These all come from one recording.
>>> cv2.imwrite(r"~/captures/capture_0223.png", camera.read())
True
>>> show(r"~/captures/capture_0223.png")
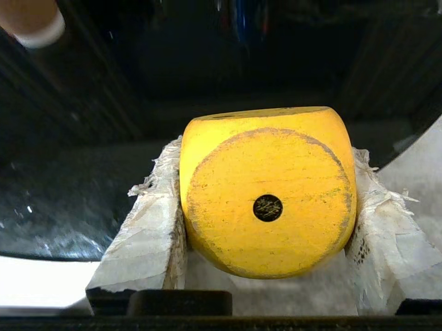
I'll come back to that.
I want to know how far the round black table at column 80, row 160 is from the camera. 29.0 cm or so.
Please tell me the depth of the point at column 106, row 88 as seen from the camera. 31.9 cm or so.
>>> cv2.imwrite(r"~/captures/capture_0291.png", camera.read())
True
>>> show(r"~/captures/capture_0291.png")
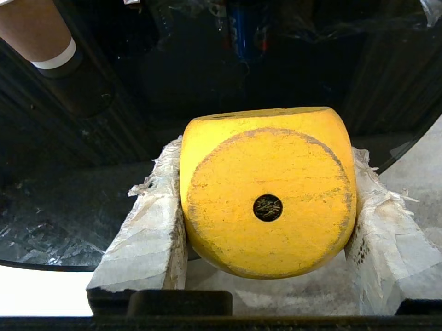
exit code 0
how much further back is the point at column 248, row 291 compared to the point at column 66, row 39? Looks like 25.0 cm.
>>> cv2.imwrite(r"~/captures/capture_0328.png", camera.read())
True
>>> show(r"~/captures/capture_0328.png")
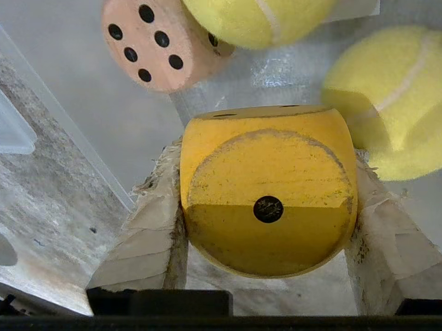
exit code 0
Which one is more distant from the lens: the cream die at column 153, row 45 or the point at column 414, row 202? The point at column 414, row 202 lies farther out.
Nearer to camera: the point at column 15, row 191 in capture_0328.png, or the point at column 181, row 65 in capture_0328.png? The nearer one is the point at column 181, row 65 in capture_0328.png.
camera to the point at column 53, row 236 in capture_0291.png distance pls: About 28.1 cm from the camera.
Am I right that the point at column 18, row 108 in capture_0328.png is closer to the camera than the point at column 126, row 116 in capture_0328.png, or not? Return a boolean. False
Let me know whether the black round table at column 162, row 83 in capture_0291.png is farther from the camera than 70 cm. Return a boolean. False
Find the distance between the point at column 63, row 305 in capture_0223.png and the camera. Around 63.0 cm.
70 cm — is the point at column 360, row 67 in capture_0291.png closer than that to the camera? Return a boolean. True
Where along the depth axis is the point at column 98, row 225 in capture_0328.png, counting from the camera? It's roughly 44.0 cm from the lens.
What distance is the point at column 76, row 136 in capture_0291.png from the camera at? Close to 32.7 cm.
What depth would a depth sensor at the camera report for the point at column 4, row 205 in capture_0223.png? Close to 28.1 cm.
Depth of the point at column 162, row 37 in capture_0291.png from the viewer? The camera is 37.3 cm from the point at column 162, row 37 in capture_0291.png.
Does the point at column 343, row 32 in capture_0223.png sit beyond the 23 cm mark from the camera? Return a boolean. True
